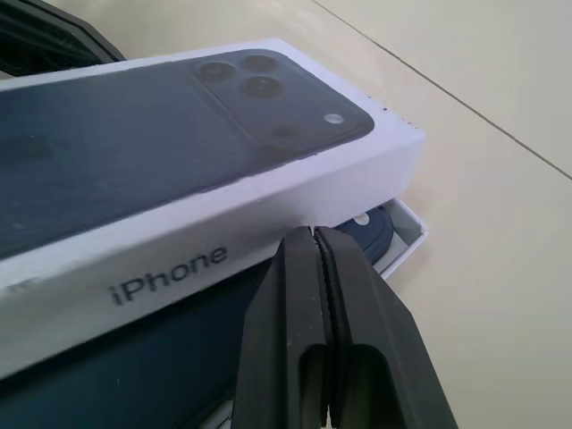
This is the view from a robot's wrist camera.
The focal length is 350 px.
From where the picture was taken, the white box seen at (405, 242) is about 14.0cm away.
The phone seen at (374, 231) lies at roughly 12.7cm from the camera.
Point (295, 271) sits 7.1cm from the camera.
